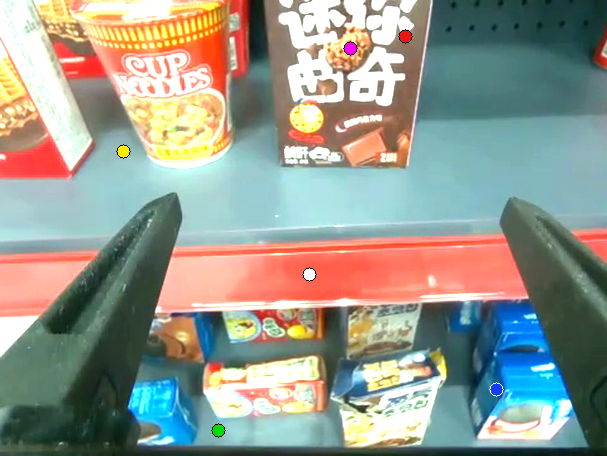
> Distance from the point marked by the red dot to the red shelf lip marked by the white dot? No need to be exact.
14 cm
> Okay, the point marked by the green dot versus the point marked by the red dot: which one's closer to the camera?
the point marked by the red dot
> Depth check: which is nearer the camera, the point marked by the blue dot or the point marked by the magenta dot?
the point marked by the magenta dot
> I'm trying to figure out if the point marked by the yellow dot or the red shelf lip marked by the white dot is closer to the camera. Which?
the red shelf lip marked by the white dot
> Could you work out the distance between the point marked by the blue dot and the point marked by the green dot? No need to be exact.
36 cm
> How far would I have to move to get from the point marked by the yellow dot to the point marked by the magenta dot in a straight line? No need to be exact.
18 cm
